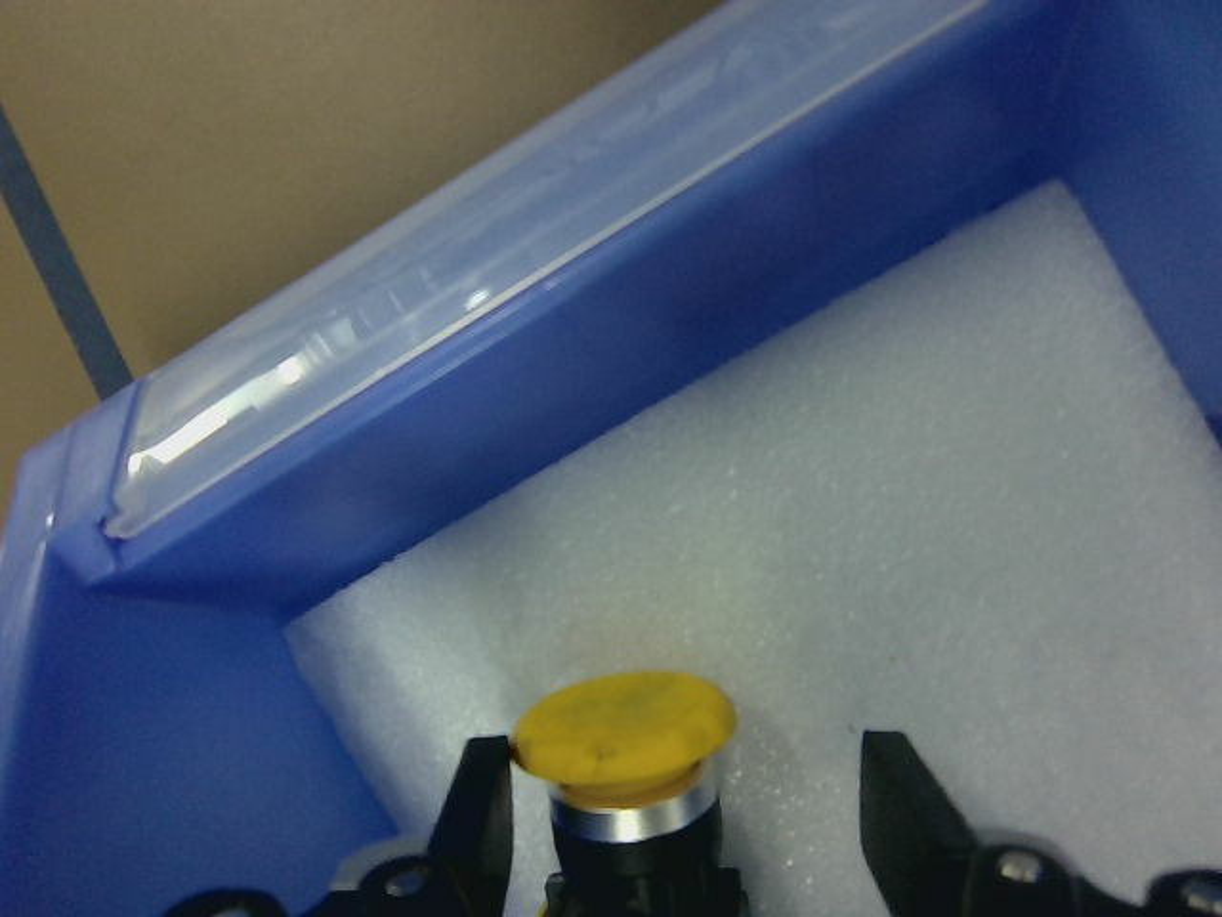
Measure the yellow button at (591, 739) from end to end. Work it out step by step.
True span ≈ 3.8 cm
Edge pixels: (514, 739), (728, 739)
Span in pixels = 728 - 514 = 214 px
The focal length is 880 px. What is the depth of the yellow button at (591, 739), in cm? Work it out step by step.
Depth = focal length * true span / span in pixels = 880 * 3.8 / 214 = 15.6 cm
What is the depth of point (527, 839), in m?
0.178
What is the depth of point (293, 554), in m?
0.166
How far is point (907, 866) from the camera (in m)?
0.128
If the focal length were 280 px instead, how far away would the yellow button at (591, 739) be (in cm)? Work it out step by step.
Depth = focal length * true span / span in pixels = 280 * 3.8 / 214 = 5.0 cm
